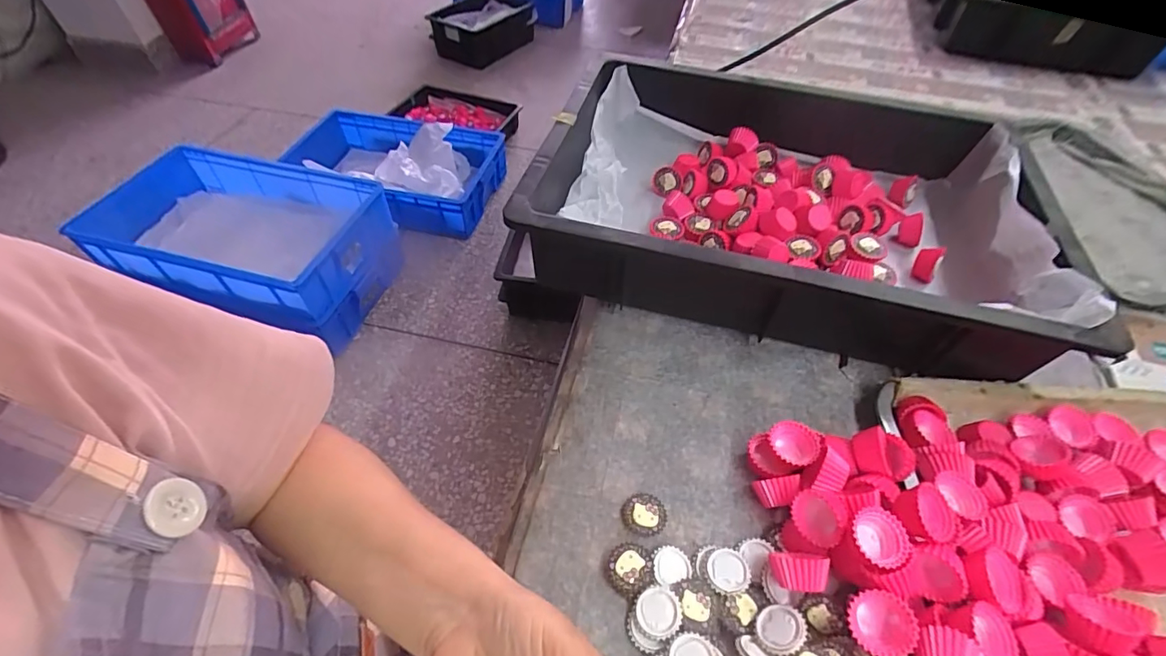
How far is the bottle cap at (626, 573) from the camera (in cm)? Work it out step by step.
Opposite edges: (628, 543), (628, 598)
Physical size: about 3.4 cm
Size in pixels = 598 - 543 = 55 px
Focal length: about 500 px
Distance = focal length * physical size / size in pixels = 500 * 3.4 / 55 = 30.9 cm
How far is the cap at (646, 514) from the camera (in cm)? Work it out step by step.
Opposite edges: (621, 514), (666, 514)
Physical size: about 3.1 cm
Size in pixels = 666 - 621 = 45 px
Distance = focal length * physical size / size in pixels = 500 * 3.1 / 45 = 34.4 cm
